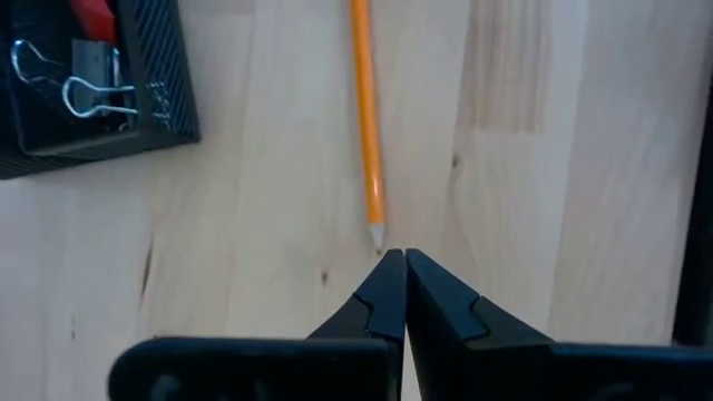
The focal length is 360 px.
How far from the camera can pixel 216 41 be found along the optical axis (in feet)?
0.548

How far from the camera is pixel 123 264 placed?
17.7cm

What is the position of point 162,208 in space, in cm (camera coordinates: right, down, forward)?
(-9.5, 0.2, 17.3)

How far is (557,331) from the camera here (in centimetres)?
15.3

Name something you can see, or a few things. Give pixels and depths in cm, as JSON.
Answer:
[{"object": "sharpened point", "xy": [377, 232], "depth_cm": 15.9}]

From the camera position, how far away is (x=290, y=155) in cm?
16.5

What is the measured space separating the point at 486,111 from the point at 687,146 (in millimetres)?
81

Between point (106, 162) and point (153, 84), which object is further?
point (106, 162)

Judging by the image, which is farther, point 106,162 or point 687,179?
point 106,162

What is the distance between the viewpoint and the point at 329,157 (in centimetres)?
16.2

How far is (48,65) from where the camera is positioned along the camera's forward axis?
0.143 meters

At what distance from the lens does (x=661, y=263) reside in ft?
0.484

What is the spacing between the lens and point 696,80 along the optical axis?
144mm

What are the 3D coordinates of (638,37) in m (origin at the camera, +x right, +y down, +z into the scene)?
(0.114, -0.068, 0.145)

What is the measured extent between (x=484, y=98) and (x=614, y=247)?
83 mm

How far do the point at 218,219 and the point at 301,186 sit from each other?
43 millimetres

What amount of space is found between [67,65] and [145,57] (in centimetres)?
4.0
